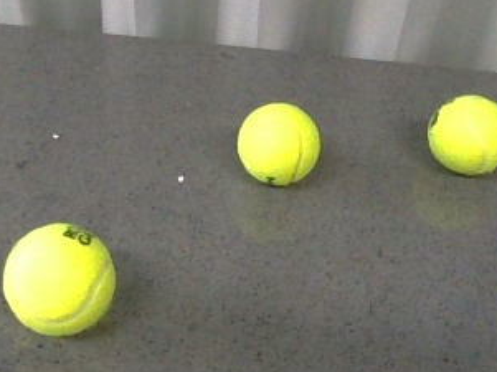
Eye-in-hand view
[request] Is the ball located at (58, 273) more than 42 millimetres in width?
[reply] yes
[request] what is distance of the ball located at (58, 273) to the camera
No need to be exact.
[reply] 15 inches
